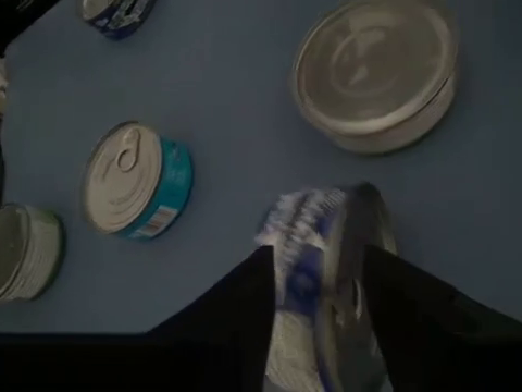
If a flashlight at the blue-labelled can at [138, 175] were aimed straight at the silver-lidded can at [373, 72], which way across the photo would its beam point, left or right?
Right
If pixels are streamed from the bottom row upward, does the blue-labelled can at [138, 175] arrive before the silver-lidded can at [373, 72]?
Yes
If the silver-lidded can at [373, 72] and the blue-labelled can at [138, 175] were both pushed rightward across the camera's view, which of the blue-labelled can at [138, 175] or the silver-lidded can at [373, 72] would be in the lead?
The silver-lidded can
If this picture were projected onto a screen, which side would the blue-labelled tin at [116, 16] be on for the audience in front: left or right?
Left
